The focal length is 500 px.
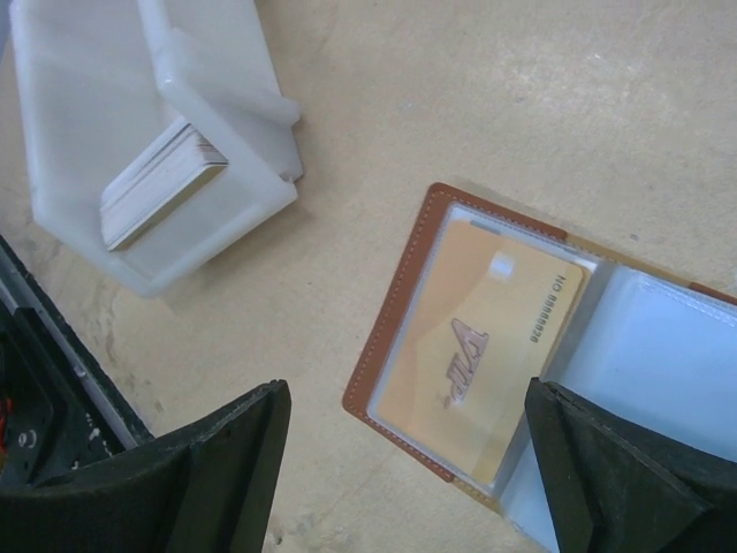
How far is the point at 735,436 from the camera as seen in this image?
0.128 meters

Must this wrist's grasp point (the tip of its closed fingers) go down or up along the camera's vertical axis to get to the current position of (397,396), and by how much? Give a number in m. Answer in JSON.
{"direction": "down", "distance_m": 0.020}

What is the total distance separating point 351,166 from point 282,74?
80mm

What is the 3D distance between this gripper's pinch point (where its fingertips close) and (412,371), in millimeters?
49

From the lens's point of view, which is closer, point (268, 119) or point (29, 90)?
point (268, 119)

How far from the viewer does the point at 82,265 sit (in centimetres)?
40.1

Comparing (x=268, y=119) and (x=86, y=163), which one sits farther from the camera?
(x=86, y=163)

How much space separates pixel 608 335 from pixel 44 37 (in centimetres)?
34.0

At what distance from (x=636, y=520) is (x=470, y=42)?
0.196m

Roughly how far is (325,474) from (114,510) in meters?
0.184

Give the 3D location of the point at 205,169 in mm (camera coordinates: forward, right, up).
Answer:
(226, -70, 46)

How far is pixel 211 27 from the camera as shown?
0.812 ft

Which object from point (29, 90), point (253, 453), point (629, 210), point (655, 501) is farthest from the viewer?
point (29, 90)

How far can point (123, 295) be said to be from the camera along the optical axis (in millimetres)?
359

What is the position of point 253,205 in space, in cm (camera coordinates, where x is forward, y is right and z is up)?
(23.6, -5.2, 3.3)

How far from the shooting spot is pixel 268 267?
27.3 centimetres

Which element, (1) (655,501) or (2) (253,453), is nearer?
(1) (655,501)

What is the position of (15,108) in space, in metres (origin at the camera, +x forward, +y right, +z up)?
(0.516, -0.340, 0.162)

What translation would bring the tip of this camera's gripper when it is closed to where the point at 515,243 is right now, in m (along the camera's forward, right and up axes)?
(0.029, 0.041, 0.040)

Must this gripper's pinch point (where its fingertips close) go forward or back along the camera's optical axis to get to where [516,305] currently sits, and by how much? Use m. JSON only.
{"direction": "forward", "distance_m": 0.027}

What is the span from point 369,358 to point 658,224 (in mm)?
121

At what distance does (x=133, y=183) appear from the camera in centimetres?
25.7

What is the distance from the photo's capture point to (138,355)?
1.119 ft

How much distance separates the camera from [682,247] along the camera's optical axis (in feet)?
0.505

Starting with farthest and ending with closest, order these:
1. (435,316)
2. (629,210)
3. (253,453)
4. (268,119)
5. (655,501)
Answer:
1. (268,119)
2. (435,316)
3. (629,210)
4. (253,453)
5. (655,501)

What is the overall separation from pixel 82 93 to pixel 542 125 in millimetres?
269

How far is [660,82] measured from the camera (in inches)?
6.43
